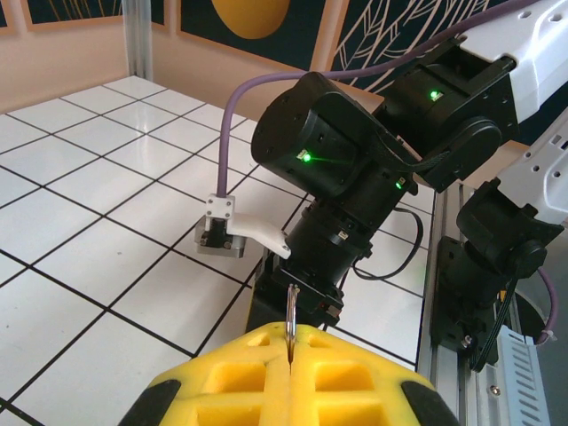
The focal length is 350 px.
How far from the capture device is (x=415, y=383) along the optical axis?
0.063 metres

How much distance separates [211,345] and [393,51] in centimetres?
58.1

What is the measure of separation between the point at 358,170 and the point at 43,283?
32.6 centimetres

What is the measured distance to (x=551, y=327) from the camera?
0.422 metres

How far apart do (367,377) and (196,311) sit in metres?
0.316

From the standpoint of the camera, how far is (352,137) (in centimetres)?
22.6

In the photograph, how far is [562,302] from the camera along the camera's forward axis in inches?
18.84

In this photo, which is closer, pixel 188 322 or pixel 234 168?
pixel 188 322

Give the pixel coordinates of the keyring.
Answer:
(292, 311)

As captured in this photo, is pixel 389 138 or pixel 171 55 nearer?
pixel 389 138

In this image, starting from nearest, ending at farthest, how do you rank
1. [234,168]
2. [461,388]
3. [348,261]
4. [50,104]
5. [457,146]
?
[457,146]
[348,261]
[461,388]
[234,168]
[50,104]

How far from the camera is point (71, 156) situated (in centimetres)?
51.6

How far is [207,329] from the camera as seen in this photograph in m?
0.345

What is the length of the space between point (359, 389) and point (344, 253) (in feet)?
0.648

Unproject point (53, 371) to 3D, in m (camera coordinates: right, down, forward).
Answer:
(-0.189, 0.130, 0.288)

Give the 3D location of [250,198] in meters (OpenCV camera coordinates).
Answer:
(-0.047, -0.025, 0.525)

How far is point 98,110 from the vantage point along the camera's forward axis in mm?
639

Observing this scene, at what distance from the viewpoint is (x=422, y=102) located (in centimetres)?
23.8
